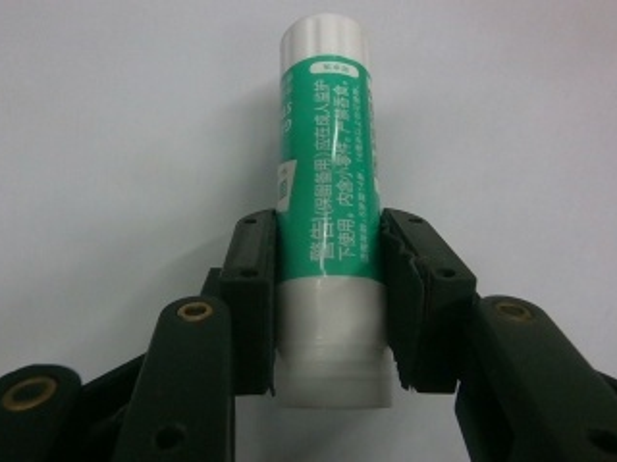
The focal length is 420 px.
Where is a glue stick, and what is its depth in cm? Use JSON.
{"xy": [332, 364], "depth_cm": 8.4}
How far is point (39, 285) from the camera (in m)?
0.13
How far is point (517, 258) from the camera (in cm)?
12.7
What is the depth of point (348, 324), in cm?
8.7
